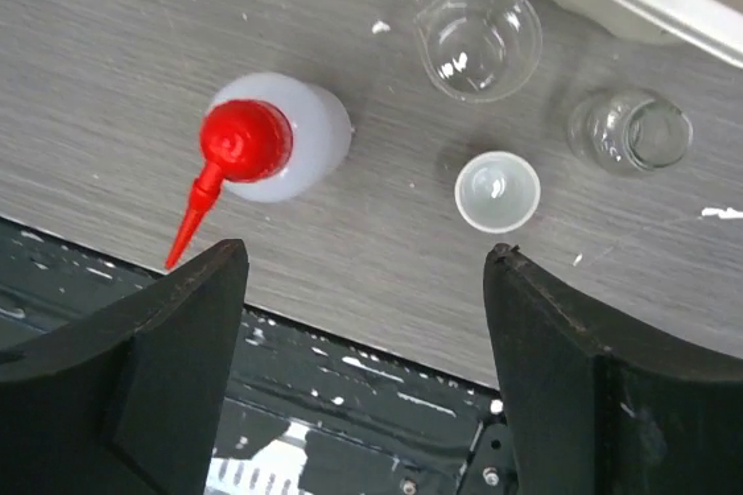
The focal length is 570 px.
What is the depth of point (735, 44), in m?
0.190
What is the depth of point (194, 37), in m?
0.350
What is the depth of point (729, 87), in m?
0.330
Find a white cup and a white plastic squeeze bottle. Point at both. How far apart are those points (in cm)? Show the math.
White cup: at (496, 190), depth ≈ 31.3 cm
White plastic squeeze bottle: at (275, 131), depth ≈ 21.8 cm
Gap in the image plane ≈ 10.8 cm
Depth gap = 31.3 − 21.8 = 9.5 cm
Total distance = √(gap in the image plane² + depth gap²) = √(10.8² + 9.5²) = 14.4 cm
